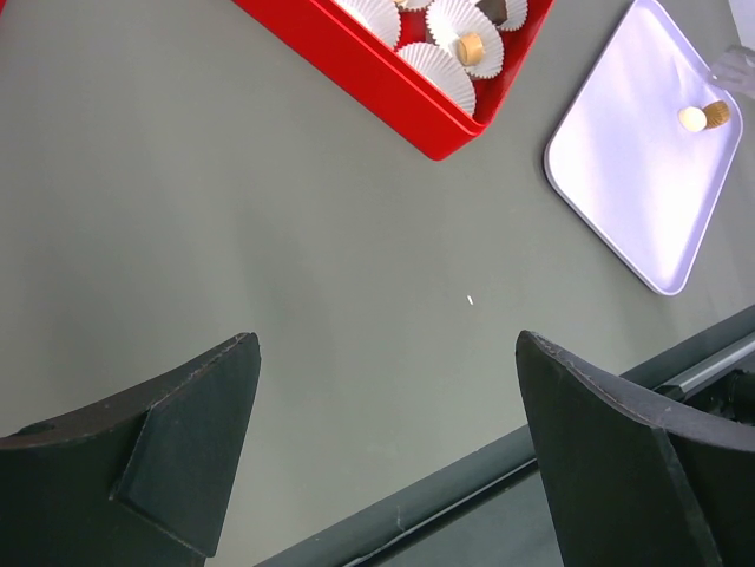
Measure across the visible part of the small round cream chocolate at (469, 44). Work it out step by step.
Real span ≈ 2.7 cm
Edge pixels: (467, 33), (473, 64)
Span in the image = √((473 − 467)² + (64 − 33)²) = 32 px
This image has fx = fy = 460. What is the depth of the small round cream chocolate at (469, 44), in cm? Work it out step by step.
Distance from the camera = focal length × real span / span in the image = 460 × 2.7 / 32 = 38.8 cm
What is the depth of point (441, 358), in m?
0.37
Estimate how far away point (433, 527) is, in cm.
35.3
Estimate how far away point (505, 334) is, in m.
0.40
